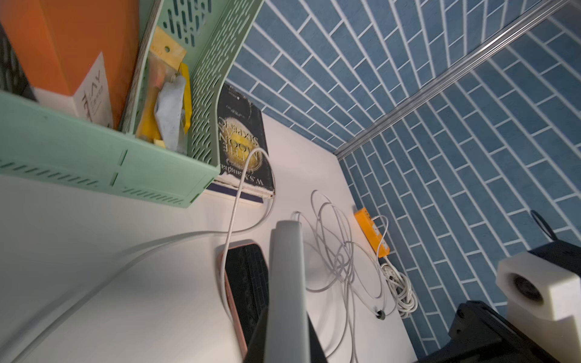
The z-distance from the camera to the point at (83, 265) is 17.9 cm.
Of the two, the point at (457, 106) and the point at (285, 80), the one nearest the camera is the point at (285, 80).
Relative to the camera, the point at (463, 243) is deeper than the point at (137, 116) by 32.5 cm.
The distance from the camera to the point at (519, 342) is 16.1 cm.
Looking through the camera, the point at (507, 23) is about 53.7 cm away.
